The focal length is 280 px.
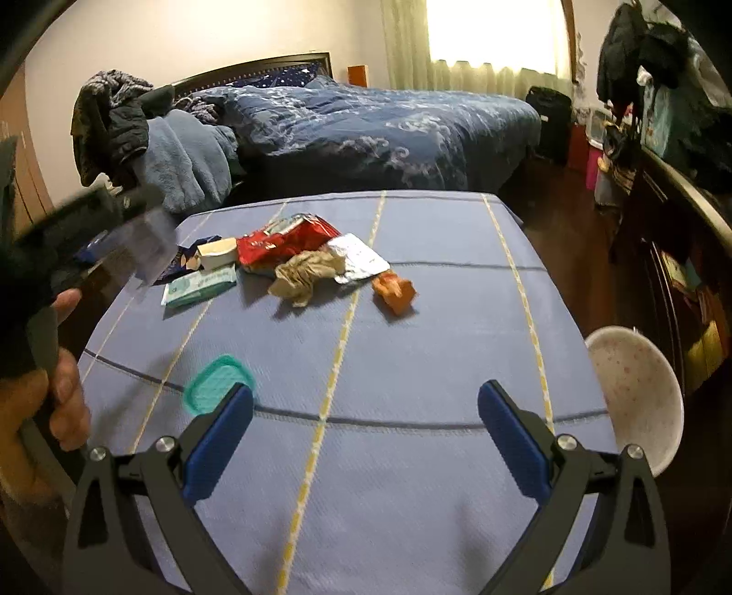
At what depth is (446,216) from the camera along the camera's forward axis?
34.9 cm

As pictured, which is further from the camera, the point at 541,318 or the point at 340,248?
the point at 340,248

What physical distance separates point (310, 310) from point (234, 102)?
84.7 centimetres

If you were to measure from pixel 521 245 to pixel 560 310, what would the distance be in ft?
0.35

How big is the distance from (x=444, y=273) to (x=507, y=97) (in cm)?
185.1

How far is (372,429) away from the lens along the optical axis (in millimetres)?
167

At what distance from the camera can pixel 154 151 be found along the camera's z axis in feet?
1.60

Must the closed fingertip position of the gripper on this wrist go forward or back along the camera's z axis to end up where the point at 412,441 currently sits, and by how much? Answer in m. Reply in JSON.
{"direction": "forward", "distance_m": 0.029}

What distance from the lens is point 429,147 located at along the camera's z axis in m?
0.49

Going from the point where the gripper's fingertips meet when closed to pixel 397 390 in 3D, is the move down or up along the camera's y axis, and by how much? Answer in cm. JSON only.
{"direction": "down", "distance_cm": 2.3}

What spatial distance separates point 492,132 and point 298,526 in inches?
36.79

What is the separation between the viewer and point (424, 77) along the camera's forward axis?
2341 mm

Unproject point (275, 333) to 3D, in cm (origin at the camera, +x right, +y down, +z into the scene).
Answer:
(-7.9, 2.5, 23.0)

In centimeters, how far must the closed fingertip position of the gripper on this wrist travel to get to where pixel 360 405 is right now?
6.0

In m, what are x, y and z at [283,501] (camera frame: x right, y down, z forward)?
(-0.051, 0.120, 0.134)

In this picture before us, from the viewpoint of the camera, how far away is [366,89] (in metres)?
1.96

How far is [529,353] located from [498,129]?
828mm

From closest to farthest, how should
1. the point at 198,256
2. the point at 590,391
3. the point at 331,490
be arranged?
the point at 331,490 < the point at 590,391 < the point at 198,256

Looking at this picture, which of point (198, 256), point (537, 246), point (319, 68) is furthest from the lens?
point (319, 68)

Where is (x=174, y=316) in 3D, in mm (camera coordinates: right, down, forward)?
(-214, 13, 257)

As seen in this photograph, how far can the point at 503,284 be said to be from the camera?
0.816 feet

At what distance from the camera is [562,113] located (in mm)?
1580

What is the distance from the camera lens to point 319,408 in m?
0.18

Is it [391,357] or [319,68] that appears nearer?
[391,357]

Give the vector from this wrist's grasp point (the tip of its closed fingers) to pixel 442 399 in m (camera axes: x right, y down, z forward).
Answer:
(0.049, 0.028, 0.048)

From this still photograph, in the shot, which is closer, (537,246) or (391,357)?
(391,357)

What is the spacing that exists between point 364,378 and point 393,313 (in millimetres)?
66
